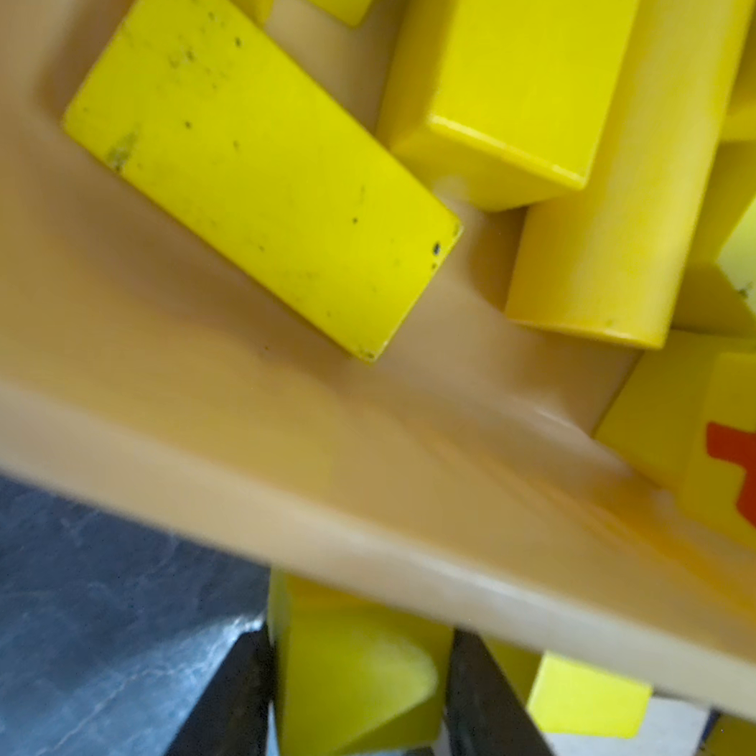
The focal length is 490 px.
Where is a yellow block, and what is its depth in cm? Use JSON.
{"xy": [194, 110], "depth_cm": 7.4}
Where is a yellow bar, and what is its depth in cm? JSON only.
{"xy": [606, 241], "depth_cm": 8.3}
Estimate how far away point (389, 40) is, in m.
0.093
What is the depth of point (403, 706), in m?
0.078
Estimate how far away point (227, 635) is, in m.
0.108
